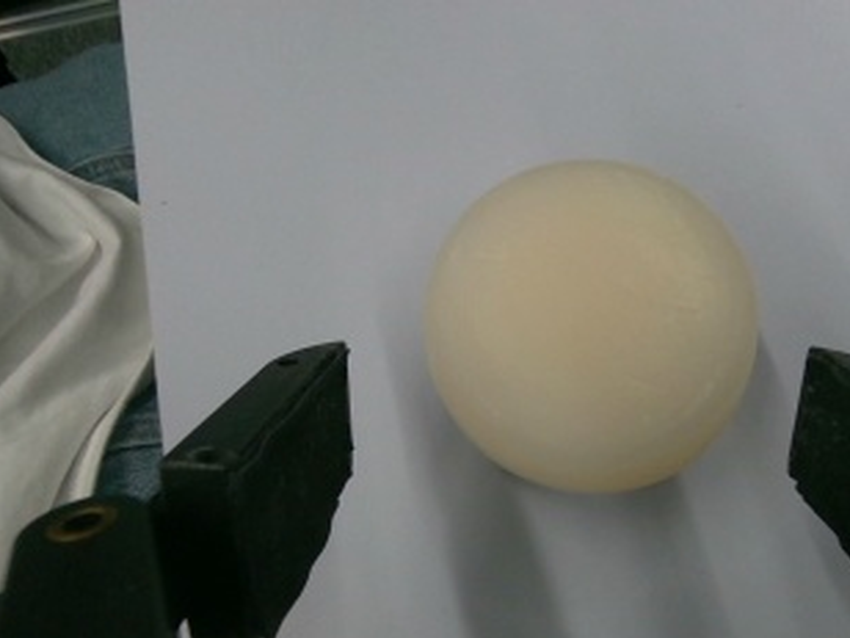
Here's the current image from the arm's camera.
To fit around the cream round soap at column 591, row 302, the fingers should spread 6.2 cm.
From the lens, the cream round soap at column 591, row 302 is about 11.0 cm away.
